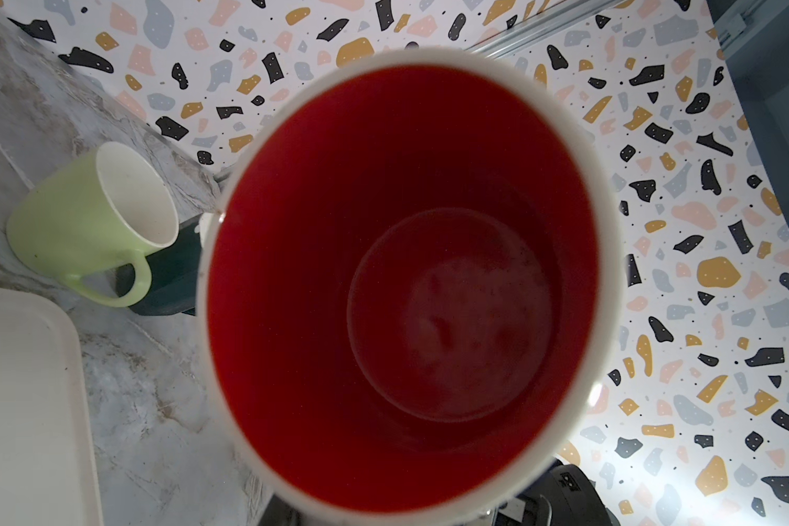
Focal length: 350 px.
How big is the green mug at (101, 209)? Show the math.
Real size ≈ 11.8 cm
Opposite edges: (63, 282), (133, 150)
Apparent size = √((133 − 63)² + (282 − 150)²) = 149 px
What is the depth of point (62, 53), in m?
0.415
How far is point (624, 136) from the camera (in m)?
0.649
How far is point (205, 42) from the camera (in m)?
0.470
